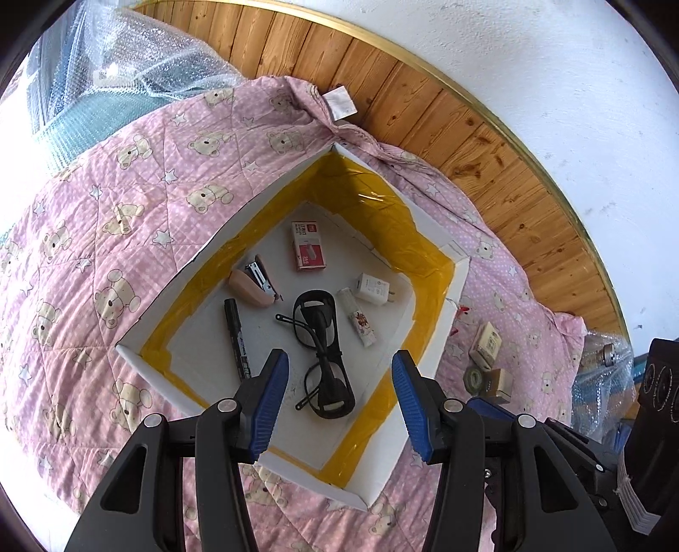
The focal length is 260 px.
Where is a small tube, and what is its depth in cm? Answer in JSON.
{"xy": [345, 297], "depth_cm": 34.1}
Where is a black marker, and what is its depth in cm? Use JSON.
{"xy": [229, 305], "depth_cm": 27.3}
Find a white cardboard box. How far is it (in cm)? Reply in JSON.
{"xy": [310, 439], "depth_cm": 25.9}
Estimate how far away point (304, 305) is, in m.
0.31
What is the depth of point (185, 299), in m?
0.21
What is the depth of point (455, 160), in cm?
42.4
